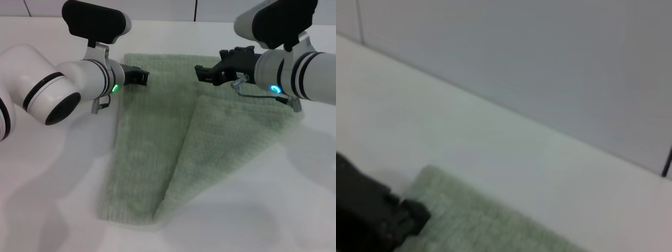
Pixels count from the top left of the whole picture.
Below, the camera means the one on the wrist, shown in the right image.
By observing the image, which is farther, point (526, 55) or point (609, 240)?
point (526, 55)

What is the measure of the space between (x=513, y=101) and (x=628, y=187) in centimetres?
13.7

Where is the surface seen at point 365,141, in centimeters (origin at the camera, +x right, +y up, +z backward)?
(-12.1, -1.3, -38.2)

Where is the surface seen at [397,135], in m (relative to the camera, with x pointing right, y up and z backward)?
(-0.095, -0.008, -0.391)

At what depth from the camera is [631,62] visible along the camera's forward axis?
1.145 ft

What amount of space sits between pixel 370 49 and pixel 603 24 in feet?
0.96

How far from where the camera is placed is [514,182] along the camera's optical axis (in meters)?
0.35

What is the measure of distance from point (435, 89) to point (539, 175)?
16.1 centimetres

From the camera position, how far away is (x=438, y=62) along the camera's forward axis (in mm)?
467

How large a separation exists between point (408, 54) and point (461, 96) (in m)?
0.09

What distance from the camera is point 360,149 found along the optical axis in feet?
1.22

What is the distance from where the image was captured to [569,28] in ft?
1.19

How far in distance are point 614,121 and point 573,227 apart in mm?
106

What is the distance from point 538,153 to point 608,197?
0.07 m

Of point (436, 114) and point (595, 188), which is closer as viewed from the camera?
point (595, 188)

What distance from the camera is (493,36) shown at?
1.348 ft

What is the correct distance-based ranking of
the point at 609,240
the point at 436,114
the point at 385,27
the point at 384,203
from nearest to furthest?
the point at 384,203, the point at 609,240, the point at 436,114, the point at 385,27

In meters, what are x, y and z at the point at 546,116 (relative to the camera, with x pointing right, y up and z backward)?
(0.040, 0.010, -0.418)

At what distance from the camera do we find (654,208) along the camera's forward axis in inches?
13.65

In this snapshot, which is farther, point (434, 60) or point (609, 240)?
point (434, 60)

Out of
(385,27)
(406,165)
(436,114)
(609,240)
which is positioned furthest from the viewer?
(385,27)

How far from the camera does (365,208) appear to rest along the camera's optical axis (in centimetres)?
24.9

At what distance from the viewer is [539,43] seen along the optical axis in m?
0.39
